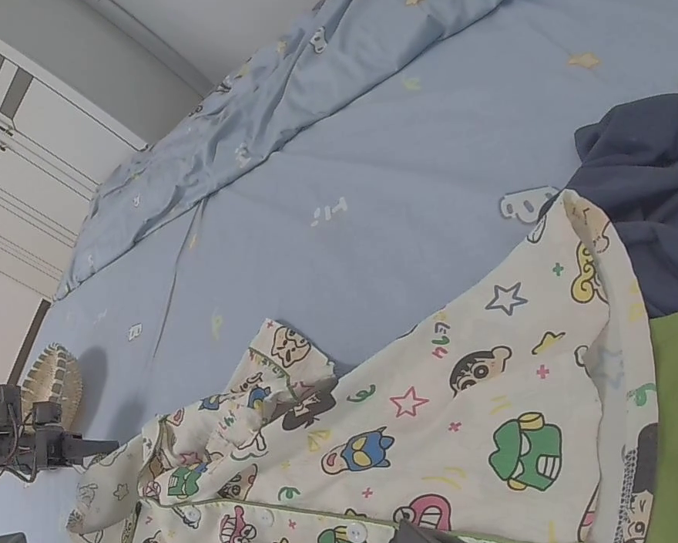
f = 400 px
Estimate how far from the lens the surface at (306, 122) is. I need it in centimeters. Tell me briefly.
Measured from the camera, the surface at (306, 122) is 64.3 cm away.

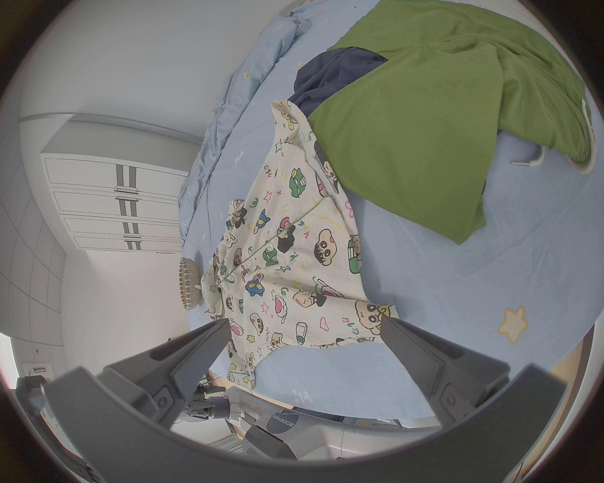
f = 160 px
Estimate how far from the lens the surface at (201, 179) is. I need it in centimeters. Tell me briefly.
Measured from the camera, the surface at (201, 179) is 74.1 cm away.

